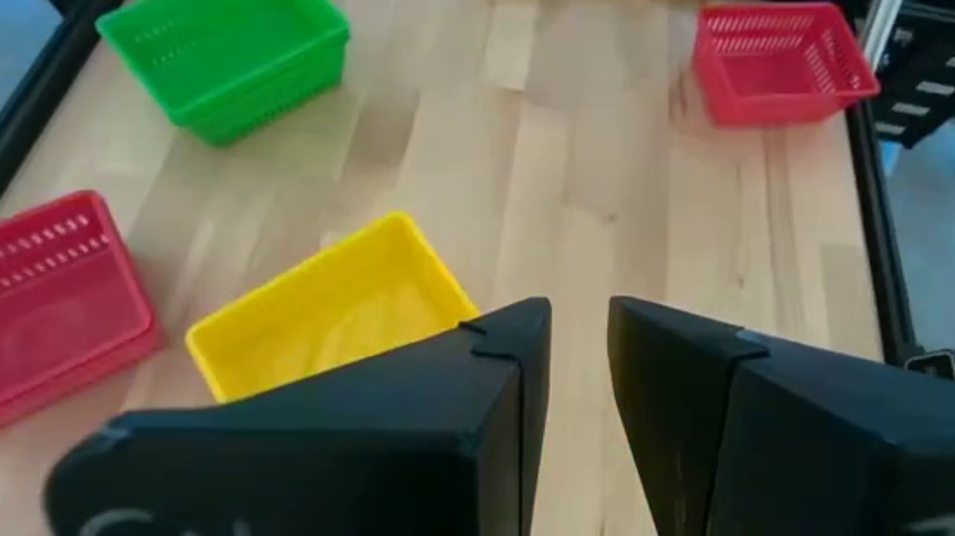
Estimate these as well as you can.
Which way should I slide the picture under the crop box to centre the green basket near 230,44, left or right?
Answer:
right
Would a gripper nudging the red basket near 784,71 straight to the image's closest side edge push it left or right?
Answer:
right
